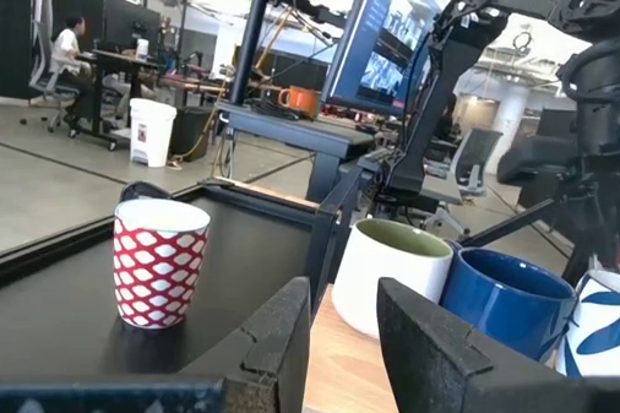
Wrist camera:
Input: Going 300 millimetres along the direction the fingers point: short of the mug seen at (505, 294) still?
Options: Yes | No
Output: No
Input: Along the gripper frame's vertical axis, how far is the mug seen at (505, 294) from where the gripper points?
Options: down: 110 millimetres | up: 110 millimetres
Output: down: 110 millimetres
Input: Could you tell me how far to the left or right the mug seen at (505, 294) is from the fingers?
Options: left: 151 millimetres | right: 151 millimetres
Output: right: 151 millimetres
